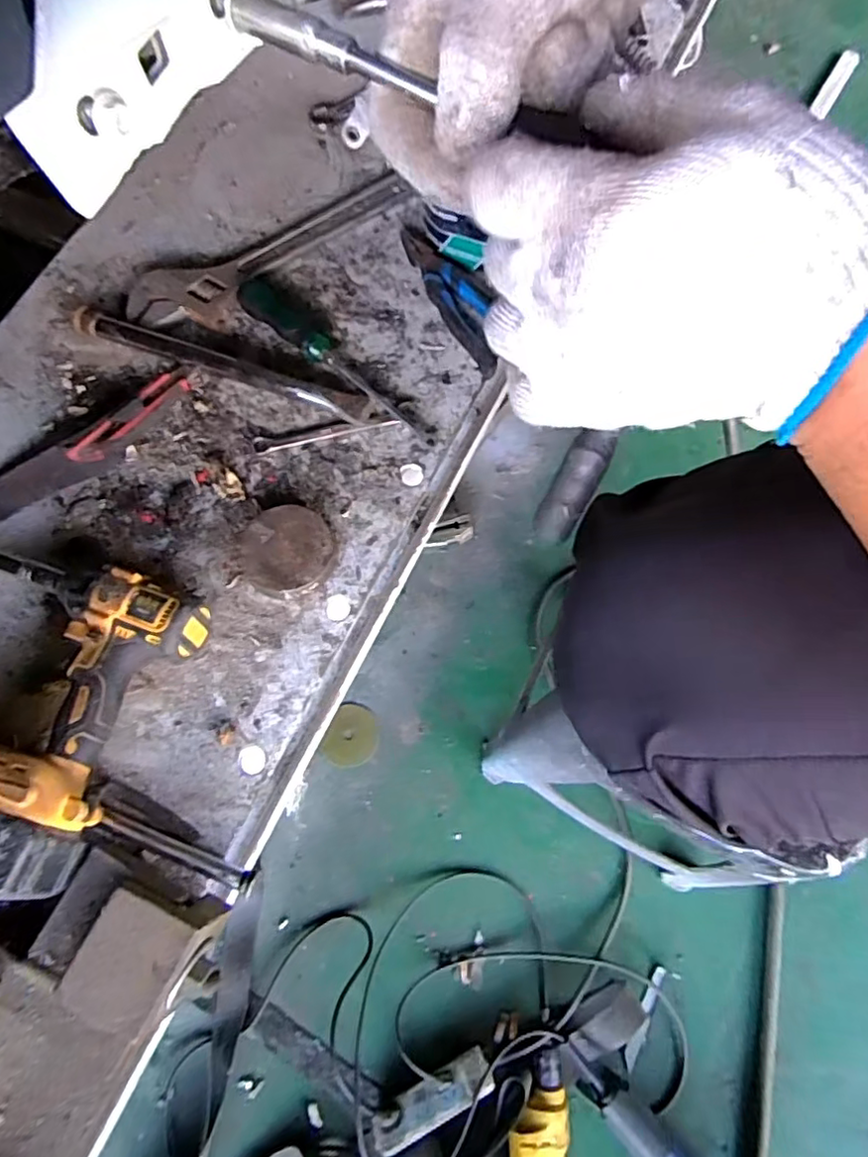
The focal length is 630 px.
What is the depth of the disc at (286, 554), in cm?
56.7
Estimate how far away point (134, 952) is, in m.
0.424
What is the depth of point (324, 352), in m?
0.614
